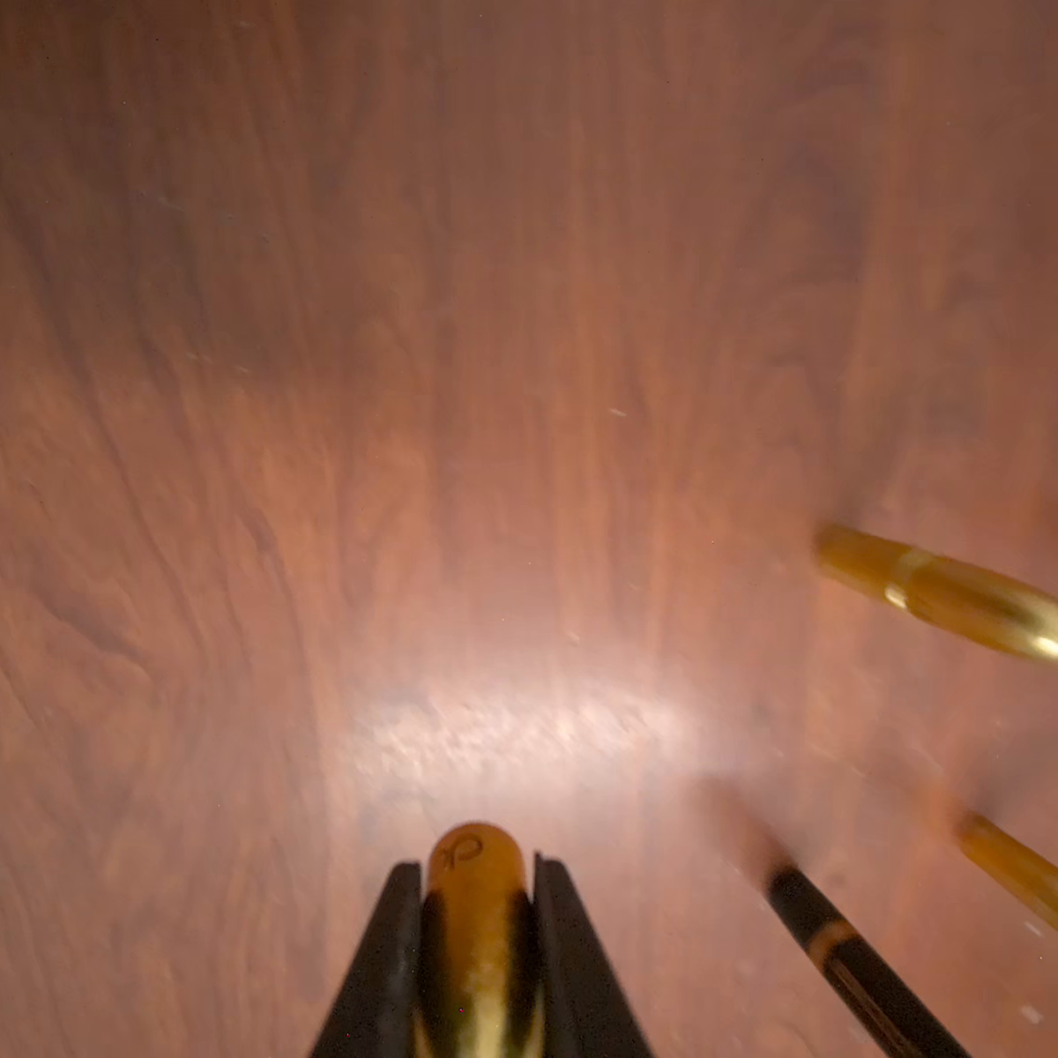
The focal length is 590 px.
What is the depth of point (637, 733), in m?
0.222
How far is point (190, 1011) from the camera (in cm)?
21.8
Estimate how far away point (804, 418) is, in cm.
20.4
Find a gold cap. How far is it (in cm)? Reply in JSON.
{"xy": [478, 924], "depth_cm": 7.7}
